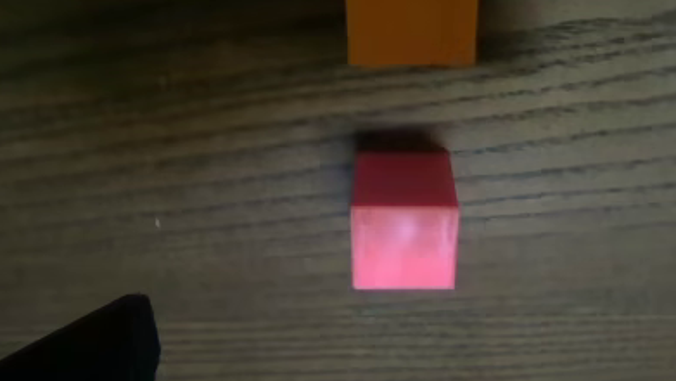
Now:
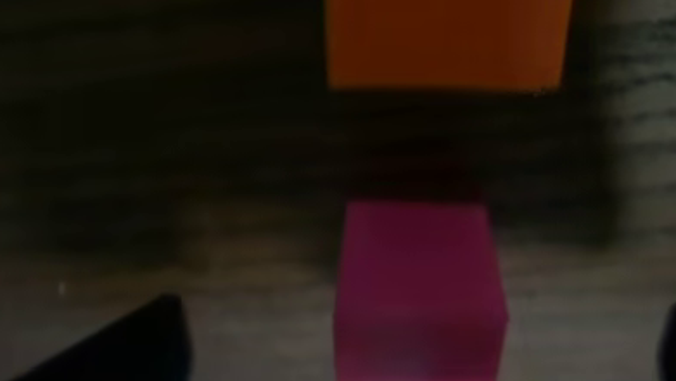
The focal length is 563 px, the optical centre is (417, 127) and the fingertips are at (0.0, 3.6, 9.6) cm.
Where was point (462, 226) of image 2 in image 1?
[432, 162]
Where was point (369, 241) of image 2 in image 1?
[372, 171]
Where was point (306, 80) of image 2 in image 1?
[330, 71]
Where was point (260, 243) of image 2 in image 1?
[298, 184]
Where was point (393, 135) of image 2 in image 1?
[386, 106]
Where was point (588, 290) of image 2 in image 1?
[524, 213]
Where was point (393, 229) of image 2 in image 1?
[388, 166]
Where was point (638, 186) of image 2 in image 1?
[550, 136]
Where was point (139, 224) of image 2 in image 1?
[216, 172]
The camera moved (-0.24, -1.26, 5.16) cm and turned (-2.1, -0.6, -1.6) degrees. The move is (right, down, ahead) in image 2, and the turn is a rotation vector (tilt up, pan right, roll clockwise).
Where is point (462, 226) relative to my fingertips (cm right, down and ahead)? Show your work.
In image 1: (432, 162)
Lens distortion: small
Corrected for the turn = (432, 162) rotated by (2.1, 0.6, 1.6) degrees = (437, 142)
Shift in y = 142 - 226 = -84 px
Pixels from centre = 142 - 127 = 15 px
Depth = (focal length × move down - pixels from centre × move ahead) / shift = (563 × (-1.26) - 15 × 5.16) / (-84) = (-709.38 - 77.4) / (-84) = -786.78 / (-84) = 9.4 cm
Right of the camera = (x - centre x) × depth / focal length = (462 - 417) × 9.4 / 563 = 0.8 cm
Down from the camera = (y - centre y) × depth / focal length = (226 - 127) × 9.4 / 563 = 1.7 cm
Offset = (right, down, depth) - fingertips = (0.8, 1.7, 9.4) - (0.0, 3.6, 9.6) = (0.8, -1.9, -0.2) cm
Would closing now pinch that exact spot? no
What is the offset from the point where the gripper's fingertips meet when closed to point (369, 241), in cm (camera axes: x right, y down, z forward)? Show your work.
In image 1: (372, 171)
Lens distortion: small
Corrected for the turn = (372, 171) rotated by (2.1, 0.6, 1.6) degrees = (377, 149)
Shift in y = 149 - 241 = -92 px
Pixels from centre = 149 - 127 = 22 px
Depth = (focal length × move down - pixels from centre × move ahead) / shift = (563 × (-1.26) - 22 × 5.16) / (-92) = (-709.38 - 113.52) / (-92) = -822.9 / (-92) = 8.9 cm
Right of the camera = (x - centre x) × depth / focal length = (369 - 417) × 8.9 / 563 = -0.8 cm
Down from the camera = (y - centre y) × depth / focal length = (241 - 127) × 8.9 / 563 = 1.8 cm
Offset = (right, down, depth) - fingertips = (-0.8, 1.8, 8.9) - (0.0, 3.6, 9.6) = (-0.8, -1.8, -0.7) cm
Would closing now pinch that exact spot? no
